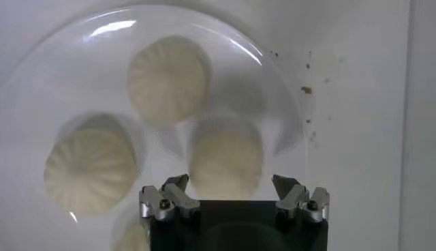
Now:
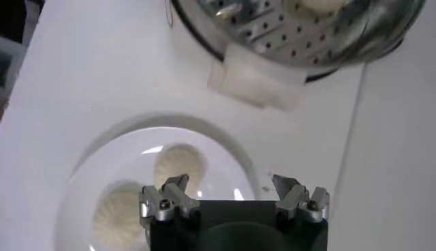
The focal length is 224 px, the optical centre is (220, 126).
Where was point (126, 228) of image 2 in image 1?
[99, 180]
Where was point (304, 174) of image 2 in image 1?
[361, 58]
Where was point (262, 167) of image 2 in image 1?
[296, 57]
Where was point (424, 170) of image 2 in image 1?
out of view
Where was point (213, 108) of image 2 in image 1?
out of view
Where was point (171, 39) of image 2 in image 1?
out of view
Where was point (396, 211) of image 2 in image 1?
out of view
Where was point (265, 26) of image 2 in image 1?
out of view
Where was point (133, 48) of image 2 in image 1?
out of view
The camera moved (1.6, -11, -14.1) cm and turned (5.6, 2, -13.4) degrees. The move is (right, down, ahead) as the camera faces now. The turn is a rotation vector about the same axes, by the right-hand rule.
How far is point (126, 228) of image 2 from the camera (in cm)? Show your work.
In image 1: (99, 180)
Lens distortion: small
With the camera's turn undone = (99, 180) rotated by (-5.6, -2, 13.4) degrees = (74, 173)
Shift in y = 173 - 228 = -55 px
Pixels from centre = 173 - 126 = 47 px
Depth = (focal length * move down - pixels from centre * move ahead) / shift = (224 * (-11) - 47 * (-14.1)) / (-55) = (-2464 - (-662.7)) / (-55) = -1801.3 / (-55) = 32.8 cm
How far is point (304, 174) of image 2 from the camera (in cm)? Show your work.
In image 1: (361, 58)
Lens distortion: small
With the camera's turn undone = (361, 58) rotated by (-5.6, -2, 13.4) degrees = (357, 114)
Shift in y = 114 - 174 = -60 px
Pixels from centre = 114 - 126 = -12 px
Depth = (focal length * move down - pixels from centre * move ahead) / shift = (224 * (-11) - (-12) * (-14.1)) / (-60) = (-2464 - 169.2) / (-60) = -2633.2 / (-60) = 43.9 cm
